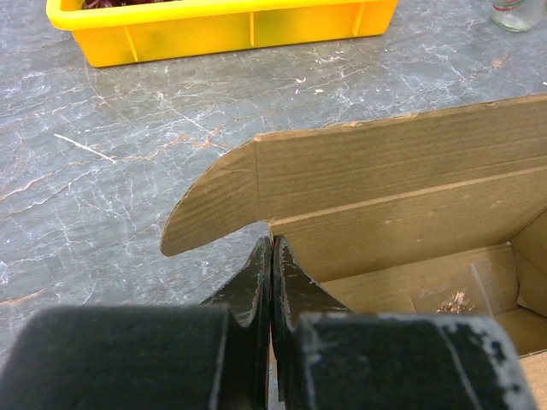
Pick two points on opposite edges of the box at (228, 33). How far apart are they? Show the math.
True size ≈ 33.8 cm
Edge pixels: (73, 33), (383, 33)
Size in pixels = 383 − 73 = 310 px
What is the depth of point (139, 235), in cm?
25.2
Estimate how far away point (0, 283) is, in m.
0.23
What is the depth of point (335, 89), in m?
0.35
